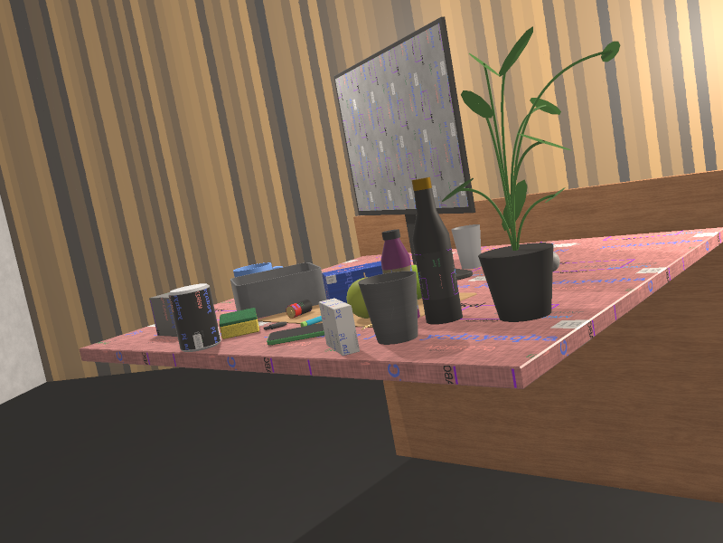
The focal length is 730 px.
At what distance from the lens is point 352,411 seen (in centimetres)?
285.7

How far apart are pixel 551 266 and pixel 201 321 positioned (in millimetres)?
609

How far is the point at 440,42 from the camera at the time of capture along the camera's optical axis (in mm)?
1305

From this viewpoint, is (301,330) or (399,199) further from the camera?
(399,199)

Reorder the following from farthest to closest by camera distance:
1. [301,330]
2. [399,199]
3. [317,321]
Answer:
[399,199] → [317,321] → [301,330]

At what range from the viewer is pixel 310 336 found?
1224mm

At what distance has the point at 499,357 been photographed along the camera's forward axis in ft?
3.036

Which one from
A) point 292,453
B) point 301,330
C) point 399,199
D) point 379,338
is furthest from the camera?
point 292,453

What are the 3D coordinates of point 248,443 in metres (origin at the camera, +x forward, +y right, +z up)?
(2.706, -0.420, -0.638)

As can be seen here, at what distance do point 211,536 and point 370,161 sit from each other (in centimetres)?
112.6

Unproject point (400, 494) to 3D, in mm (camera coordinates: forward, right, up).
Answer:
(2068, 111, -631)

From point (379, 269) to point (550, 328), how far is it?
0.462m

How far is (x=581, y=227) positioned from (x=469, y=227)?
311 millimetres

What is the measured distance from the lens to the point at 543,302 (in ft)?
3.545

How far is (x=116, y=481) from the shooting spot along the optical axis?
2574 mm

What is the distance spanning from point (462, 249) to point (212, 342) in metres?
0.621

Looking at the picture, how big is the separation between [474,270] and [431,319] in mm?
476

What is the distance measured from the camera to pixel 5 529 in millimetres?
2324

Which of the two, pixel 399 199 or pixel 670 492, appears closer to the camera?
pixel 399 199

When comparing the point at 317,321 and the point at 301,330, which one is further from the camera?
the point at 317,321

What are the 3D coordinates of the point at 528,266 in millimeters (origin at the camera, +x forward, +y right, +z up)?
(1057, 241, 7)

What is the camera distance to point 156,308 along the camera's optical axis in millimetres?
1499

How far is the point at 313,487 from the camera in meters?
2.223
